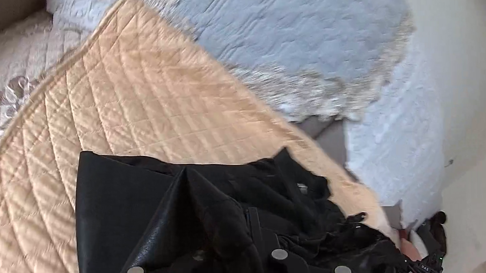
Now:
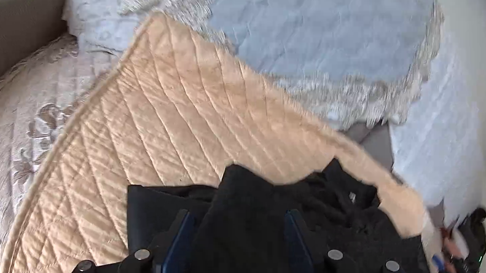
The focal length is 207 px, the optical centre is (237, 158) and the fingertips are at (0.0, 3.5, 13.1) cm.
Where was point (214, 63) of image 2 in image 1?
[175, 48]
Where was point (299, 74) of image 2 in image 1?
[255, 65]
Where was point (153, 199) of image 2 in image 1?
[103, 166]
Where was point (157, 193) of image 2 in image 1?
[108, 159]
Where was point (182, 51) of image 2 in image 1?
[146, 34]
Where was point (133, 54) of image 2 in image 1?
[101, 33]
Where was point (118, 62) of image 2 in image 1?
[86, 39]
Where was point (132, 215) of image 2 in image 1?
[81, 179]
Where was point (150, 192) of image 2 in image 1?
[101, 158]
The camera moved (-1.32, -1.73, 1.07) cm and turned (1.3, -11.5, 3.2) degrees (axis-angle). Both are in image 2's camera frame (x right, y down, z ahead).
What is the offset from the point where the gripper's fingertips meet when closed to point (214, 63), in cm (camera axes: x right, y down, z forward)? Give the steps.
Match in image 1: (175, 48)
Lens distortion: too large to triangulate
Depth by eye ≈ 24.7 cm
Right of the camera ≈ -3.0 cm
Down from the camera ≈ -12.4 cm
Offset = (right, down, depth) - fingertips = (-3.0, -12.4, 24.7) - (0.0, 3.5, 13.1) = (-3.0, -15.9, 11.6) cm
Is that point where the fingertips would close? no
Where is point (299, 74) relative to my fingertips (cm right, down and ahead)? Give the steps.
Match in image 1: (255, 65)
Lens distortion: too large to triangulate
Depth by eye ≈ 29.1 cm
Right of the camera ≈ 9.6 cm
Down from the camera ≈ -13.0 cm
Offset = (right, down, depth) - fingertips = (9.6, -13.0, 29.1) - (0.0, 3.5, 13.1) = (9.6, -16.5, 16.0) cm
Is that point where the fingertips would close? no
